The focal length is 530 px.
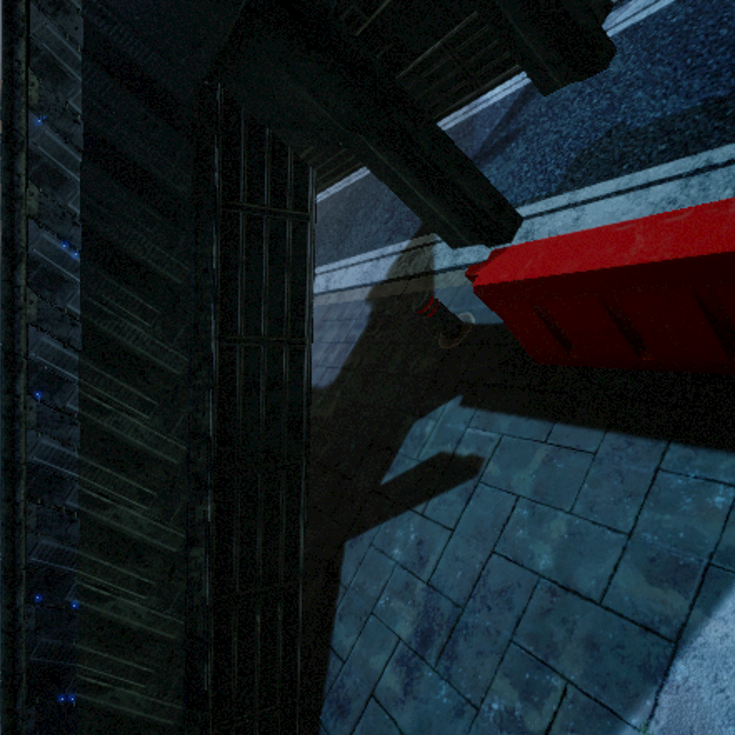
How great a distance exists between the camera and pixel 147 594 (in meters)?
2.89

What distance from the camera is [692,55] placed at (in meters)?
5.20

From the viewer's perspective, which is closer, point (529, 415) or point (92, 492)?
point (92, 492)

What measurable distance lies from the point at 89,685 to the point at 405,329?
4.62 meters

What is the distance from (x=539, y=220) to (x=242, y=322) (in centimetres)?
383

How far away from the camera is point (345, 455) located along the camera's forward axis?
5.77 meters

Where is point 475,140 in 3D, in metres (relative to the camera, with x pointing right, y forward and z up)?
(1.66, 8.27, 3.49)

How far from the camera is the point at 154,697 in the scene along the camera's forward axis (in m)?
2.93

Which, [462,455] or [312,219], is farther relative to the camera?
[462,455]

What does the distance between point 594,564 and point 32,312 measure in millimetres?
3202

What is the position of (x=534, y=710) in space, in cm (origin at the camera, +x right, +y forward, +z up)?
(88, 282, -181)

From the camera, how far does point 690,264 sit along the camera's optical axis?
8.49 ft

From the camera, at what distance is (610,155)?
17.3 ft

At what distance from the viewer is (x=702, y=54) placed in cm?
509

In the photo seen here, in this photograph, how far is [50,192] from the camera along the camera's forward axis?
8.36 feet

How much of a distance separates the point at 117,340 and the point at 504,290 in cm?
249

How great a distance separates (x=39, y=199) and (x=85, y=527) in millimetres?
1628

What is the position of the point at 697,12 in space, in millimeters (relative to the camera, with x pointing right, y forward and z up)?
(3383, 5568, 3644)

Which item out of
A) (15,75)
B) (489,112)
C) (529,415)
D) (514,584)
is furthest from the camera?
(489,112)

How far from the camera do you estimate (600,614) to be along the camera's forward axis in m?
2.84

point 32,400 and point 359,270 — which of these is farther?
point 359,270

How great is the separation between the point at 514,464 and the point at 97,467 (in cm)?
273

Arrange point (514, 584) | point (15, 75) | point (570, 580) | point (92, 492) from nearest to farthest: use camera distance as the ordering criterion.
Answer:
1. point (15, 75)
2. point (92, 492)
3. point (570, 580)
4. point (514, 584)
